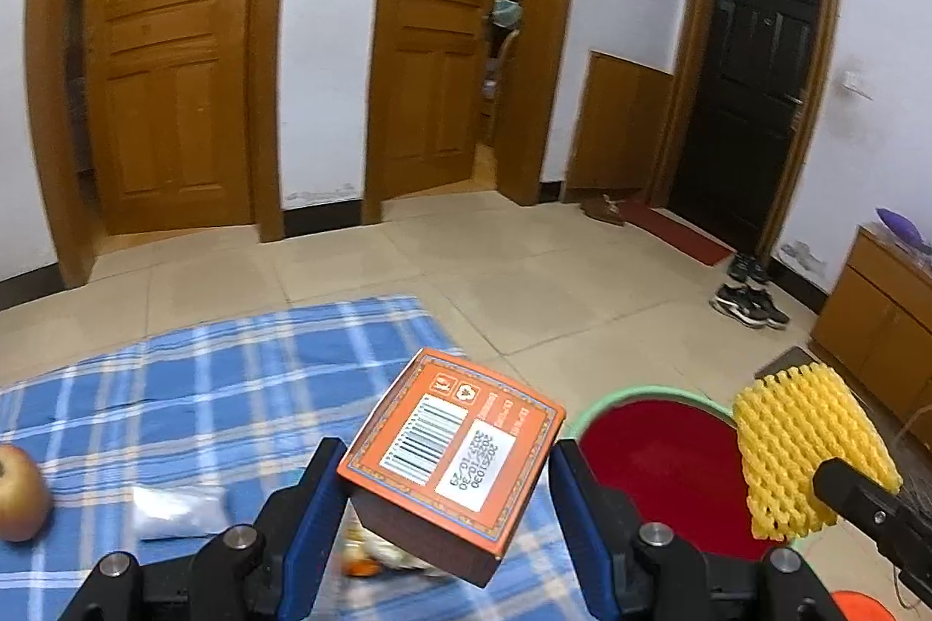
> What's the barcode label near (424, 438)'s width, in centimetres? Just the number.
1.2
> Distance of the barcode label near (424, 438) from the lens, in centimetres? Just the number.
10.7
